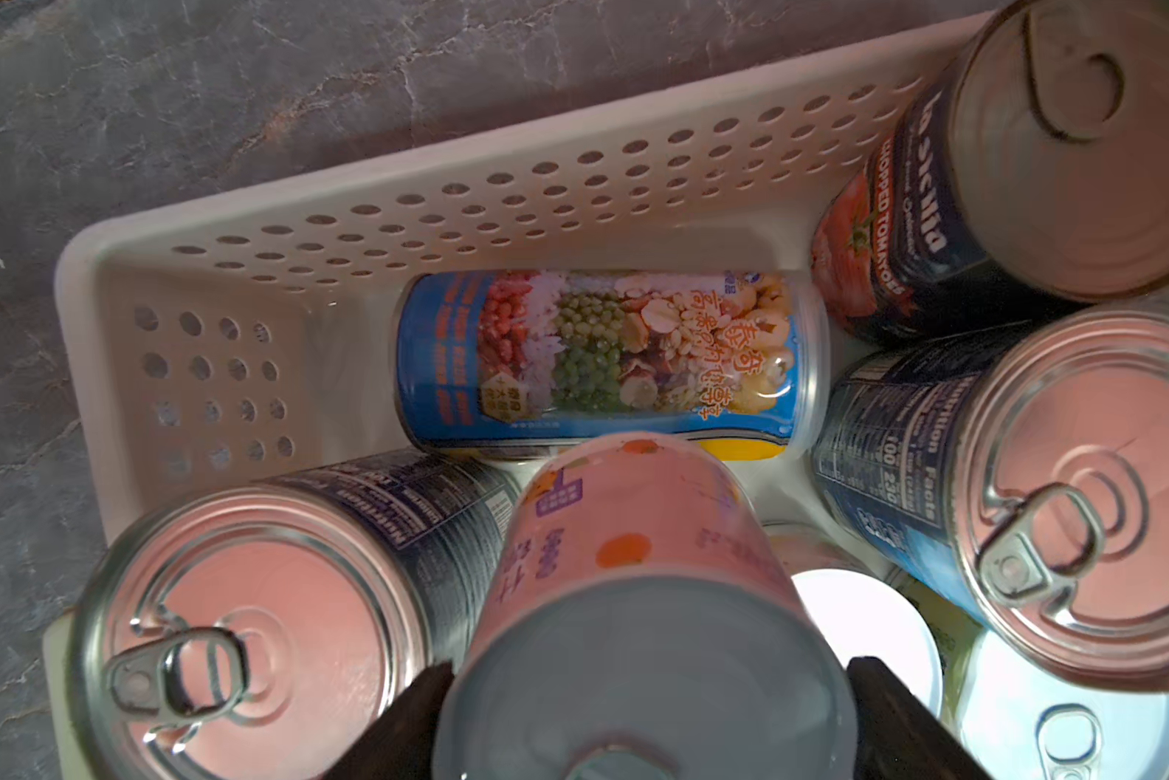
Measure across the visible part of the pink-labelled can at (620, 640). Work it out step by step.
True span: about 5.5 cm
Edges: (474, 640), (826, 642)
Span in the image = sqrt((826 - 474)^2 + (642 - 640)^2) = 352 px
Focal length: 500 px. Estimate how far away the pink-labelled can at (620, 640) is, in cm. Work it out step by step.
Distance from the camera = focal length * true span / span in the image = 500 * 5.5 / 352 = 7.8 cm
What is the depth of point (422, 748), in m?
0.08
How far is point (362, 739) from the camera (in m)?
0.07
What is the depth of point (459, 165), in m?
0.15
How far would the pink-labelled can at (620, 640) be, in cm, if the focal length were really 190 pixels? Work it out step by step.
Distance from the camera = focal length * true span / span in the image = 190 * 5.5 / 352 = 3.0 cm
